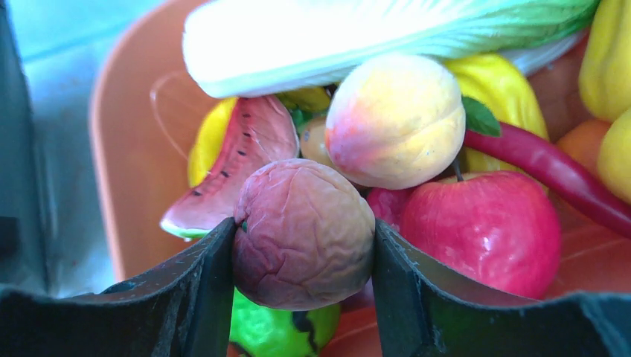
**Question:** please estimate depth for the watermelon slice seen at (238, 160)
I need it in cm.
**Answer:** about 24.1 cm

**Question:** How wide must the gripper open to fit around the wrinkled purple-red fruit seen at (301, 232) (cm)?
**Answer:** about 5.2 cm

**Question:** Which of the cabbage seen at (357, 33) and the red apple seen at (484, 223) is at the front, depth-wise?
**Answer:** the red apple

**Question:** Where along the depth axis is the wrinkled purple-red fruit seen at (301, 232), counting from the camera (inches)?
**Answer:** about 4.3 in

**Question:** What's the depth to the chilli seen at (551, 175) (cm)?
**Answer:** about 17.0 cm

